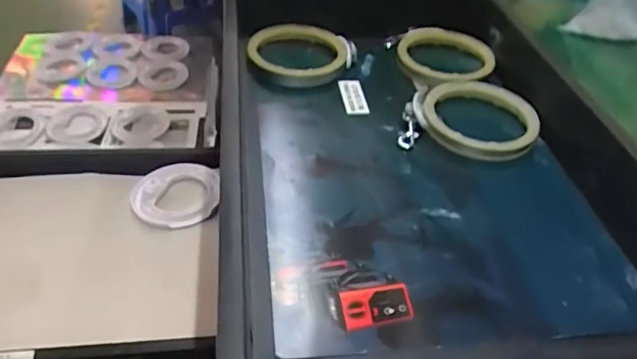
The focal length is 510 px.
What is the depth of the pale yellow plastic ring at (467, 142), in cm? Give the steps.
Edges: (422, 109), (539, 132)
Real size: about 13.4 cm
Apparent size = sqrt((539 - 422)^2 + (132 - 109)^2) = 119 px
Distance from the camera = focal length * real size / apparent size = 510 * 13.4 / 119 = 57.4 cm
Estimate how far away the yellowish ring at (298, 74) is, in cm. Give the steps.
Edges: (246, 52), (353, 52)
Real size: about 13.6 cm
Apparent size = 353 - 246 = 107 px
Distance from the camera = focal length * real size / apparent size = 510 * 13.6 / 107 = 64.8 cm
